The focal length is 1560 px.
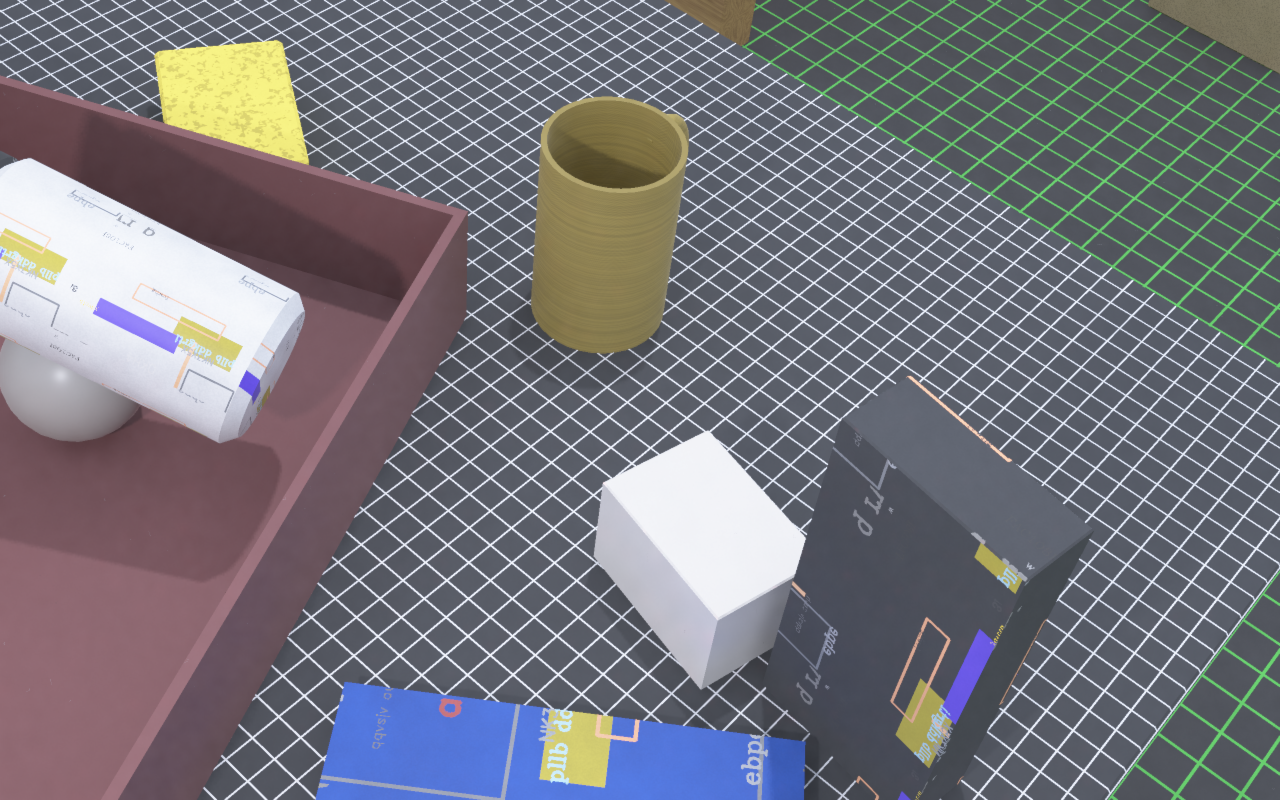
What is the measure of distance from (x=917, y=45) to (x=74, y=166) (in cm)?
175.3

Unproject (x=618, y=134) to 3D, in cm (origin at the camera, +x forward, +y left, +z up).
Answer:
(79.6, 1.1, 13.5)

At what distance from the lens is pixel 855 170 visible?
36.88 inches

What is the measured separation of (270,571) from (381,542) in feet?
0.300

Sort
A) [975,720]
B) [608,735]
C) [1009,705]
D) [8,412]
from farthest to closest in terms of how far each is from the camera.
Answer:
[8,412] → [1009,705] → [608,735] → [975,720]

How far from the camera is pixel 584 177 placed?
815 mm

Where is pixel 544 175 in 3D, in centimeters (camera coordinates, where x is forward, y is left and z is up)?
(75.6, 4.6, 10.9)

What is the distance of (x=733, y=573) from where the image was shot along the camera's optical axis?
66.5 centimetres

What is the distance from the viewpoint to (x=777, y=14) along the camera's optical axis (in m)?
2.390

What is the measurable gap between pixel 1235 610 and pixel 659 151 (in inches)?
14.17

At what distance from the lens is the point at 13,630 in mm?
676

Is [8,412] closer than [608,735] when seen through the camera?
No

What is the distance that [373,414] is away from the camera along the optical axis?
0.717 meters

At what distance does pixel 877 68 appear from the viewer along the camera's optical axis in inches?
91.49

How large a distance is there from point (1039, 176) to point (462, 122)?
1437mm

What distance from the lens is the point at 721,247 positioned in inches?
34.70

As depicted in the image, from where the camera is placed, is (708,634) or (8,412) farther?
(8,412)
